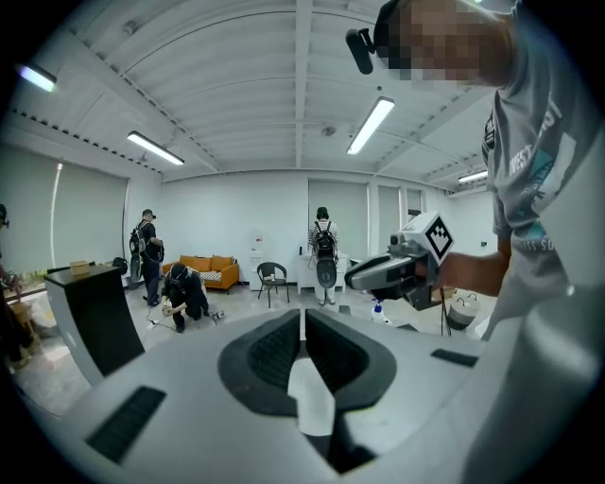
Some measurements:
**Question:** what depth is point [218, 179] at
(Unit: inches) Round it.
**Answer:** 117

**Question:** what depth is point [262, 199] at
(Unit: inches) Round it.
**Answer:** 121

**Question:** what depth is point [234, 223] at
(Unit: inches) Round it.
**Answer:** 120

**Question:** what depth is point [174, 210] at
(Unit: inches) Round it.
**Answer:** 114

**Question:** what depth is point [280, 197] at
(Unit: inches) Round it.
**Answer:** 122

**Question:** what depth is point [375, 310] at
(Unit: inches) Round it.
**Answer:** 20

